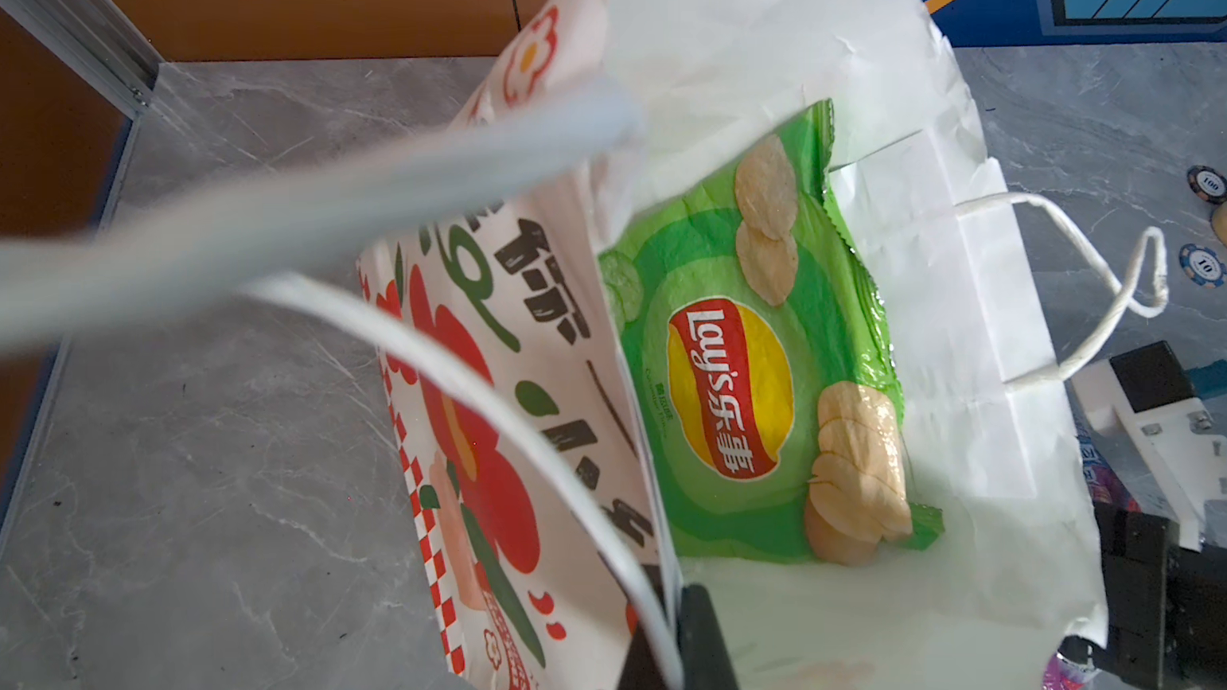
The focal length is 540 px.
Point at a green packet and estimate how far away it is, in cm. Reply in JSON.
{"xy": [746, 306], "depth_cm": 21.6}
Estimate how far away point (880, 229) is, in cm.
21.5
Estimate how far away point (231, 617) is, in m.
0.323
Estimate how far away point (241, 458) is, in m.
0.355
